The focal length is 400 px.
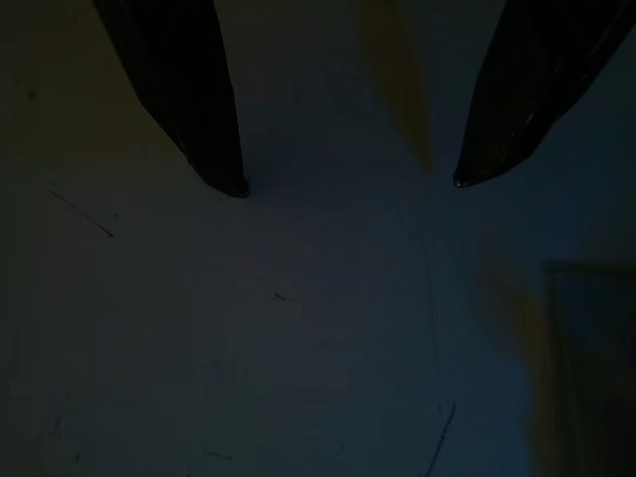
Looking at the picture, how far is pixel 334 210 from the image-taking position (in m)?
0.11

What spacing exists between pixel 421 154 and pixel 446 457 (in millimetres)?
77

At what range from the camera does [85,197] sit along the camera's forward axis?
10.1 centimetres

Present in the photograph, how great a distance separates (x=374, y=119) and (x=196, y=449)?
96 mm

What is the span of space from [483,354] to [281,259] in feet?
0.18

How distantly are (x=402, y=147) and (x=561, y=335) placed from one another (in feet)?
0.21

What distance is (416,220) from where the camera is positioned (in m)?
0.11

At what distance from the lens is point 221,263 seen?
0.335 feet

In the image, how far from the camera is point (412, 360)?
9.9 centimetres

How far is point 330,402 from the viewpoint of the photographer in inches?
3.76

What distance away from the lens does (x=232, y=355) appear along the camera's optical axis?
0.320 feet

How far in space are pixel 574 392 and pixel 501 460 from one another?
25 millimetres

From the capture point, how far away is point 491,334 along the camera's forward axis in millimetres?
100

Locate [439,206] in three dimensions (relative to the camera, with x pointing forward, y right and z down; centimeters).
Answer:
(10.7, 3.3, -1.0)

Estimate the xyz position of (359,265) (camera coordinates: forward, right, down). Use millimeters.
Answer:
(103, 11, 6)

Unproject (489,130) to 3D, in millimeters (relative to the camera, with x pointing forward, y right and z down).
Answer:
(89, 39, -26)

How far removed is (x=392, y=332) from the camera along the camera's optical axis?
0.10m

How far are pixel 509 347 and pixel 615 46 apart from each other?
6.8 centimetres
